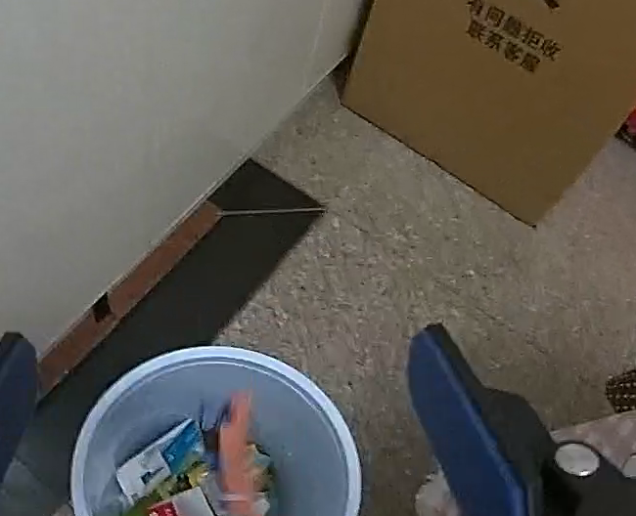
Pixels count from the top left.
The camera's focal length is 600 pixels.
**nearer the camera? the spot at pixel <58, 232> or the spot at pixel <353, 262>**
the spot at pixel <58, 232>

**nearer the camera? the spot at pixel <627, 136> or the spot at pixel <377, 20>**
the spot at pixel <377, 20>

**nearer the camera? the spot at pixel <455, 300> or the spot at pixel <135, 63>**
the spot at pixel <135, 63>

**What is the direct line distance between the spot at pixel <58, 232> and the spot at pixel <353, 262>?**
49.0 centimeters

